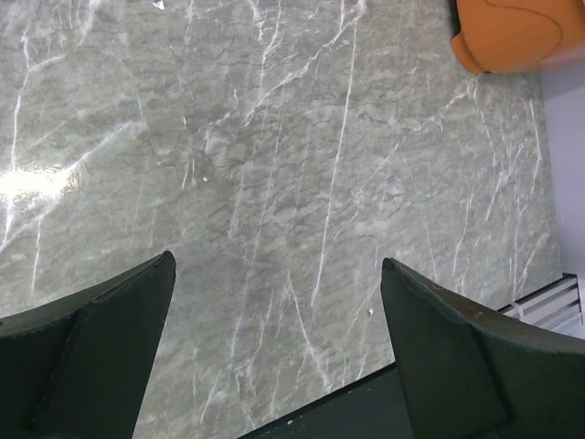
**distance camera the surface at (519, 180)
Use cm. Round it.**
56

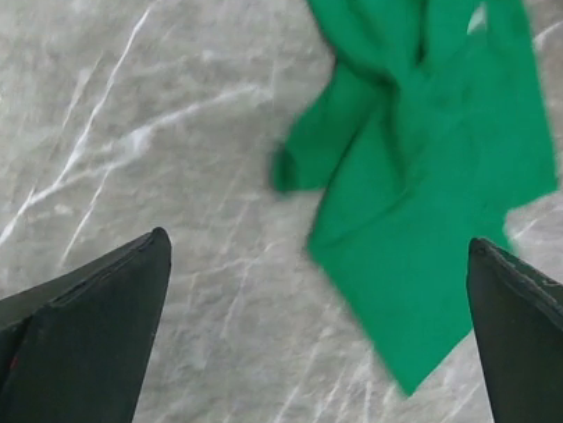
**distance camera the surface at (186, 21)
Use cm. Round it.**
33

